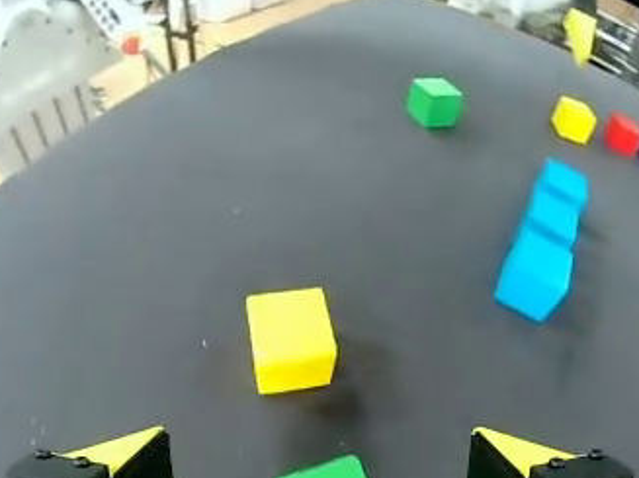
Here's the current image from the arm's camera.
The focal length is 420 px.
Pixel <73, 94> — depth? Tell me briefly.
Roughly 52.4 cm from the viewpoint.
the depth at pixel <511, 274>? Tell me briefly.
Estimated at 18.6 cm.
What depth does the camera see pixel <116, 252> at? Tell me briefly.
Pixel <116, 252> sits about 20.7 cm away.
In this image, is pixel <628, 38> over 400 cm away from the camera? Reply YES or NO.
NO
